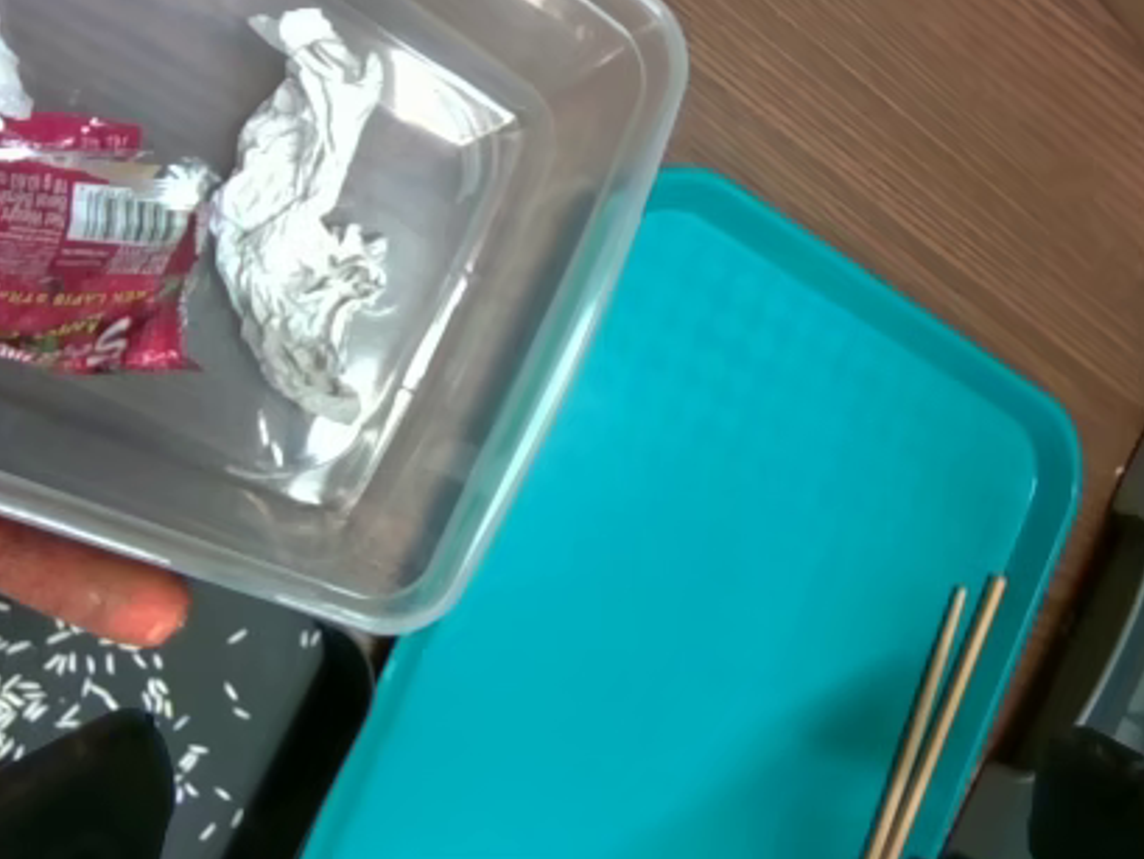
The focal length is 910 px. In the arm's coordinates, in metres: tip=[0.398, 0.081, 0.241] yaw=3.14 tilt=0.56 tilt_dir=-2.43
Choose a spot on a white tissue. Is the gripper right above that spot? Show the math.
White tissue: pixel (300, 267)
Spot straight below the gripper: (298, 470)
Offset right in the picture ≈ -0.001 m
Offset up in the picture ≈ 0.068 m
Picture right, in the arm's axes = (cos(yaw), sin(yaw)) = (cos(3.14), sin(3.14)) = (-1.000, 0.002)
Picture up, in the arm's axes = (-sin(yaw), cos(yaw)) = (-0.002, -1.000)
Move = offset right * picture right + offset up * picture up = -0.001 * (-1.000, 0.002) + 0.068 * (-0.002, -1.000) = (0.001, -0.068) m
Target = tip + move = (0.398, 0.081) + (0.001, -0.068) = (0.399, 0.013) m
Length of the move = sqrt(0.001^2 + (-0.068)^2) = 0.068 m
Lined up (within 0.02 m)? 0.068 >= 0.02, so no
